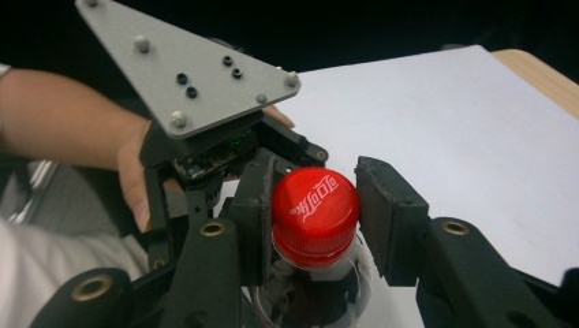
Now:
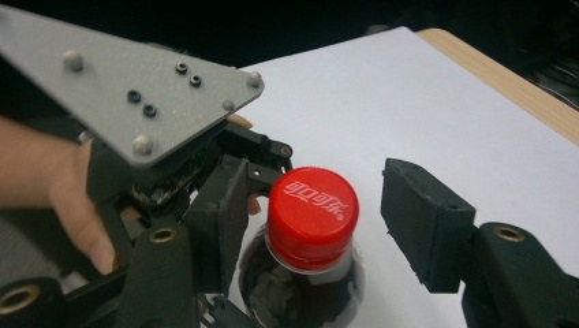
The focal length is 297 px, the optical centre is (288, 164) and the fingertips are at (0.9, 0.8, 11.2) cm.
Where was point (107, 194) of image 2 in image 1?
[154, 162]
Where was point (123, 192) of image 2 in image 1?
[167, 162]
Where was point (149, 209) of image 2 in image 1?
[185, 182]
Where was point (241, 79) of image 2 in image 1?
[279, 78]
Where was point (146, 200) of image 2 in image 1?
[184, 172]
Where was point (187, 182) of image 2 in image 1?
[222, 165]
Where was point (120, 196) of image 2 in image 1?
[164, 165]
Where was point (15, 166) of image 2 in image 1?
[103, 130]
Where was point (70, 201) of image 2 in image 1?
[129, 163]
